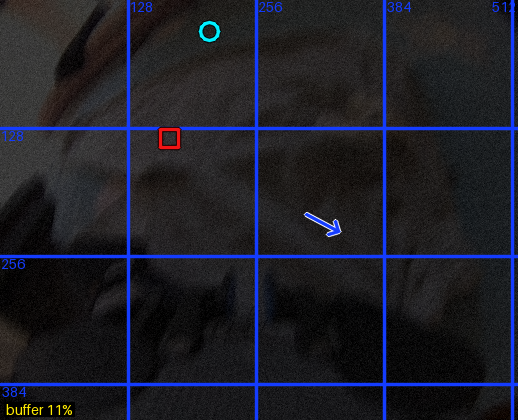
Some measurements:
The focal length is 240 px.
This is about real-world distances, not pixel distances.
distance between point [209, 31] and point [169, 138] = 12.4 inches
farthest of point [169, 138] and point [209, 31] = point [209, 31]
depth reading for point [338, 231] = 7.1 inches
